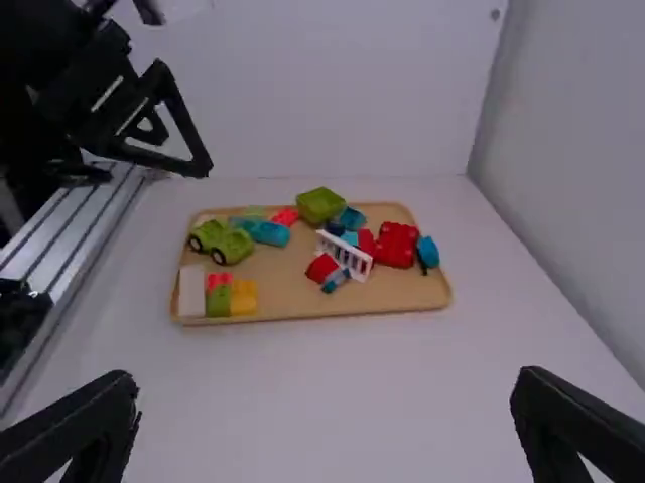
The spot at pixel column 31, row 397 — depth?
~406mm

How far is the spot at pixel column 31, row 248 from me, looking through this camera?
~549mm

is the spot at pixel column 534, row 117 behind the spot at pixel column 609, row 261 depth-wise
Yes

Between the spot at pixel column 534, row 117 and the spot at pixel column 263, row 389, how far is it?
~604mm

